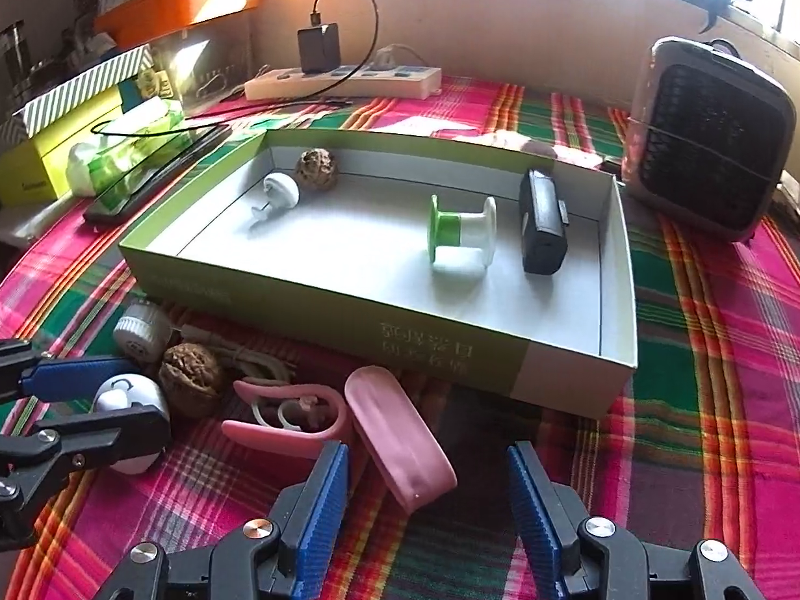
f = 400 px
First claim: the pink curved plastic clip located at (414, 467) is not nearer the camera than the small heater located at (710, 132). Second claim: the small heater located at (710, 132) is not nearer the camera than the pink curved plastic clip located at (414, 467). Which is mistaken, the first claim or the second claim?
the first claim
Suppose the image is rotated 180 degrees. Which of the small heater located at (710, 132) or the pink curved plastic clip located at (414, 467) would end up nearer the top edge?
the pink curved plastic clip
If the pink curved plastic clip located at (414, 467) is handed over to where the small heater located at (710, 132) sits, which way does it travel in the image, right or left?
right
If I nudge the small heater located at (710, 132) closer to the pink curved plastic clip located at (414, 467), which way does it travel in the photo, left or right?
left
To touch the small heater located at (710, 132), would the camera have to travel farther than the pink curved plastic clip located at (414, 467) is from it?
yes
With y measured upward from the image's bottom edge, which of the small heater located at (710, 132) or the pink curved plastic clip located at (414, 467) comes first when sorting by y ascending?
the pink curved plastic clip
